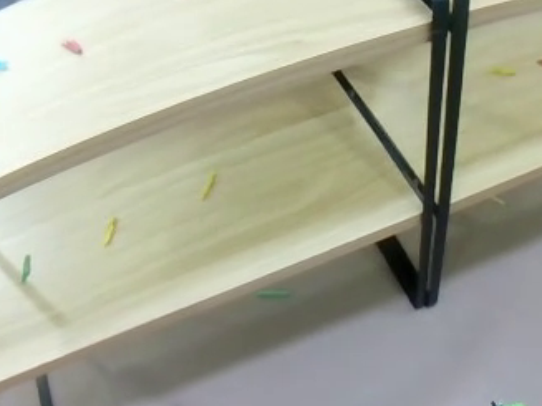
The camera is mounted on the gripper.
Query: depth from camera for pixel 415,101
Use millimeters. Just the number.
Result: 545
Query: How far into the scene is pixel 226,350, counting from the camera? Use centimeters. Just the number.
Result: 59.4
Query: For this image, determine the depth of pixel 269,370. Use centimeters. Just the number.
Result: 57.4
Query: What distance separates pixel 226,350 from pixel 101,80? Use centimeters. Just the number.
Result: 33.9
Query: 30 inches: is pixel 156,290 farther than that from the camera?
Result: no
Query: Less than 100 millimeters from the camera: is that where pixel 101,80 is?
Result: no
